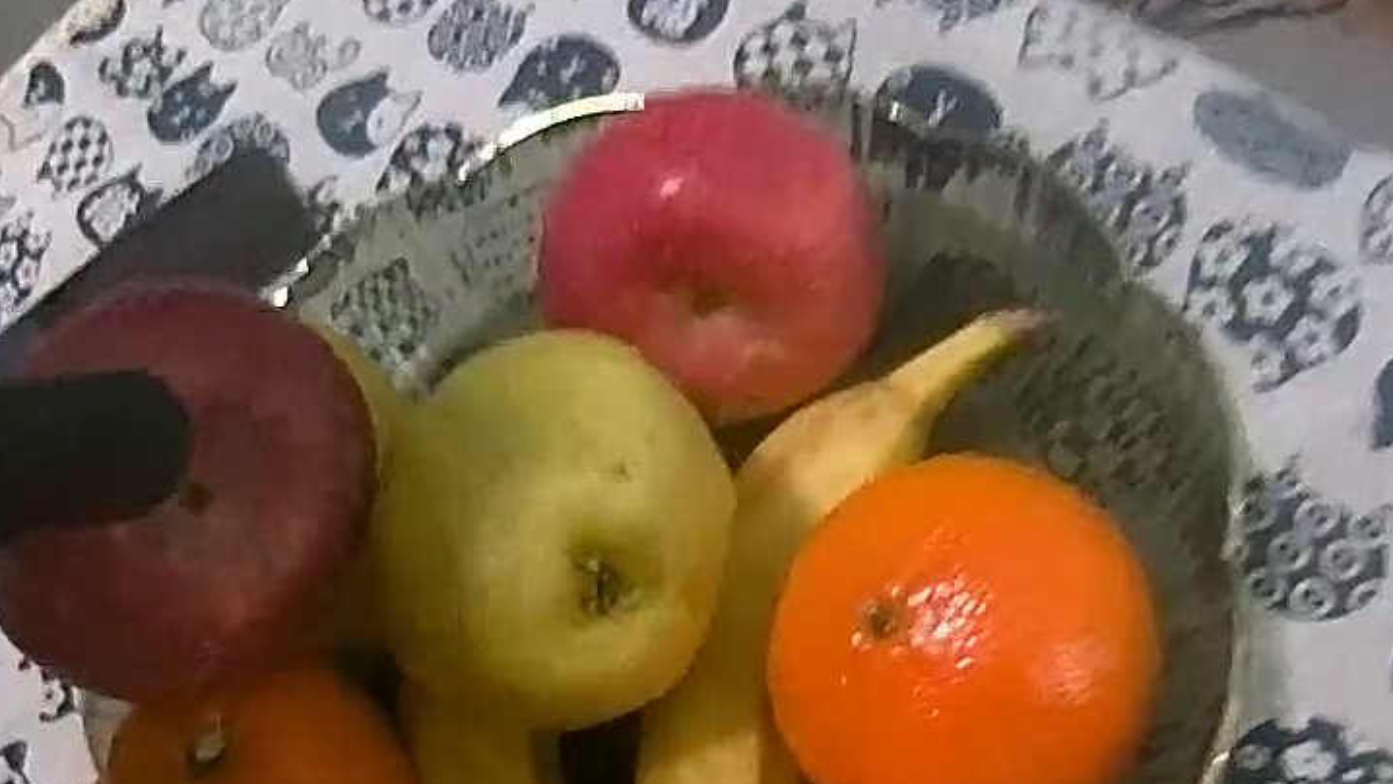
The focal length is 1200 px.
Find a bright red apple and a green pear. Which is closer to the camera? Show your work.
Bright red apple: pixel (712, 257), depth: about 22.1 cm
Green pear: pixel (557, 528), depth: about 16.8 cm
Comparison: 16.8 < 22.1
Closer to the camera: green pear
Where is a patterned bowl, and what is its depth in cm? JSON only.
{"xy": [1188, 451], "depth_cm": 20.4}
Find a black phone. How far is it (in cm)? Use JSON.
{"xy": [208, 228], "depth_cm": 33.4}
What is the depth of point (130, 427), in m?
0.12
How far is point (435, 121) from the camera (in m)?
0.35
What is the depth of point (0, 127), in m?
0.37
